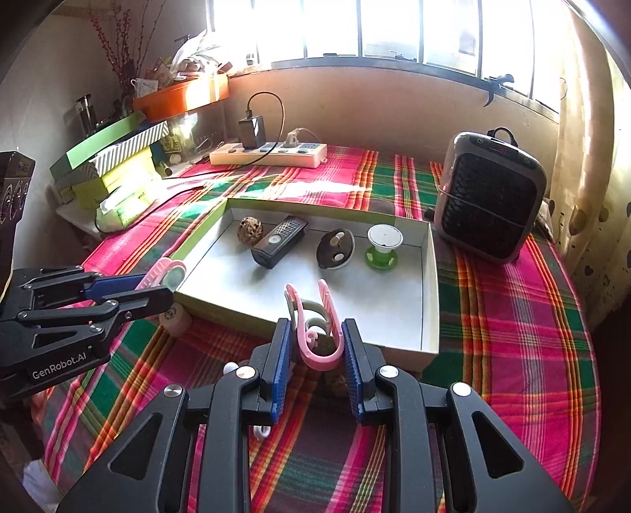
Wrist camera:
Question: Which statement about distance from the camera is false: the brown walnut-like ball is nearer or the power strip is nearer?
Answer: the power strip is nearer

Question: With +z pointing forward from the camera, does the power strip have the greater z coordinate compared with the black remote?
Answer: yes

